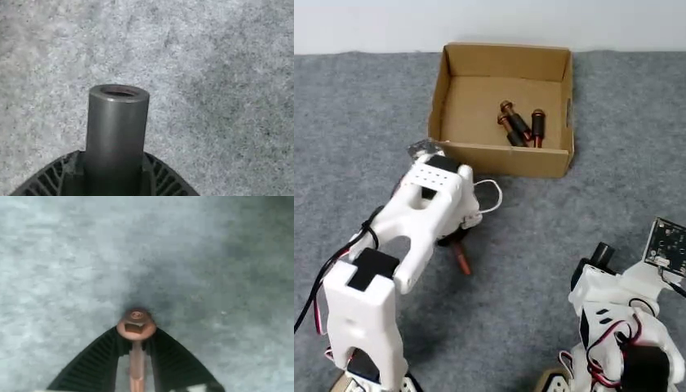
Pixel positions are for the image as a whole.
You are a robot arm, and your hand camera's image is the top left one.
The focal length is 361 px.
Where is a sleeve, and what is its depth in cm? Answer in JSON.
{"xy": [117, 138], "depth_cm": 11.7}
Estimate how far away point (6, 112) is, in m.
0.248
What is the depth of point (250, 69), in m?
0.219
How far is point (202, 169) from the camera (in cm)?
20.9
